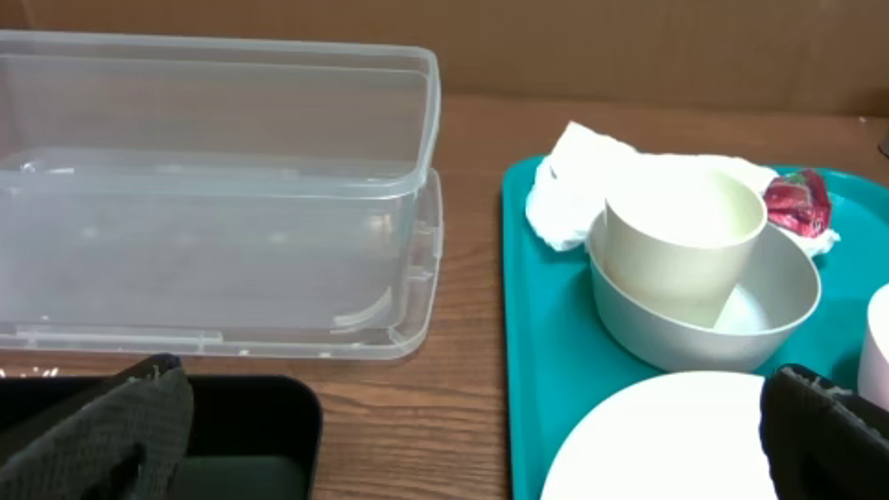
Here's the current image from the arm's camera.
**Question:** The white napkin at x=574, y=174 right of the gripper? (Y/N)
**Answer:** Y

**Question:** gripper pushed 20 cm where it points... still short of the white napkin? (Y/N)
**Answer:** Y

**Question:** How much more forward travel do the fingers need to be level with the red wrapper scrap? No need to be exact.
**Answer:** 29 cm

